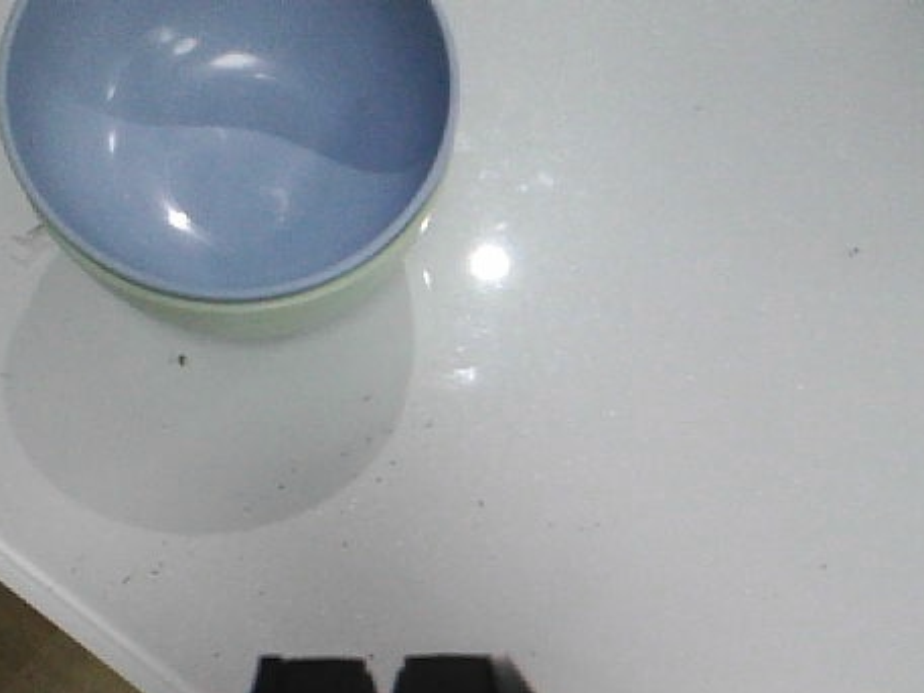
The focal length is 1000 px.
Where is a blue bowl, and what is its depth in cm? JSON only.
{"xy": [225, 150], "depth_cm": 35.9}
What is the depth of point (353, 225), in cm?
33.8
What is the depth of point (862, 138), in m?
0.385
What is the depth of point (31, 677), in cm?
103.3
